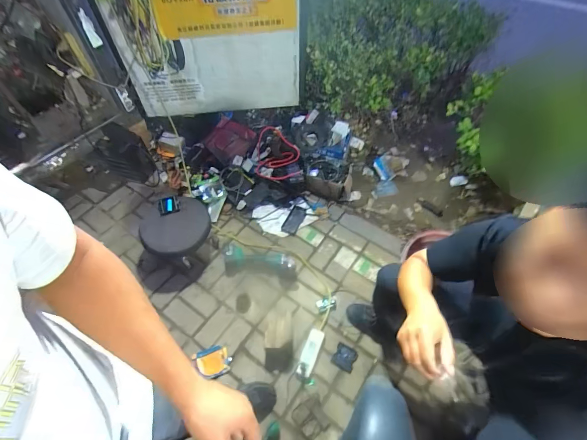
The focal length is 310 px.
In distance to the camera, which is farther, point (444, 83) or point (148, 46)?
point (444, 83)

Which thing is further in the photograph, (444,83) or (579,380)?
(444,83)

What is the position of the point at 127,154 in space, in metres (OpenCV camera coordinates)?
(-0.897, -0.354, 1.676)

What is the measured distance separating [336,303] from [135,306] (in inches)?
43.92

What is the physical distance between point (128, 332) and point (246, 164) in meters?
1.430

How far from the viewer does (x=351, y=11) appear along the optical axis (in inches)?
80.12

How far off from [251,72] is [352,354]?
1.352 m

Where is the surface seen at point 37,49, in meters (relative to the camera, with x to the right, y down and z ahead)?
(-1.281, -0.851, 1.549)

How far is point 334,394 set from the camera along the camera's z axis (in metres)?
1.165

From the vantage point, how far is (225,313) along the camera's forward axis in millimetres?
1360

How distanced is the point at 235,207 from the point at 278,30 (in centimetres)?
86.5

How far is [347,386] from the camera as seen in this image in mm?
1187

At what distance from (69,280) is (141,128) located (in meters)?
1.721

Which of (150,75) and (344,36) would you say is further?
(344,36)

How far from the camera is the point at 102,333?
0.353m

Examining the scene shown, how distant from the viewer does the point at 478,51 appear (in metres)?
2.116

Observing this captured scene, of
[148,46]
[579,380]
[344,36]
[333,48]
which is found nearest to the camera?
[579,380]

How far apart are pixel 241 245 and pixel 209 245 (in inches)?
6.03

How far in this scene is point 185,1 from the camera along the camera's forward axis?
4.121 feet

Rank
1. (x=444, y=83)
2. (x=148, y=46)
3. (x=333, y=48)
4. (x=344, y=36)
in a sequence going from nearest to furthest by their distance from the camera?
(x=148, y=46) → (x=333, y=48) → (x=344, y=36) → (x=444, y=83)

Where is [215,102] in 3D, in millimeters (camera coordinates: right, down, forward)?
(-403, -609, 1605)

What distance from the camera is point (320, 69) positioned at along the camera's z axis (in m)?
1.717

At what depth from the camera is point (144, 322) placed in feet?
1.202
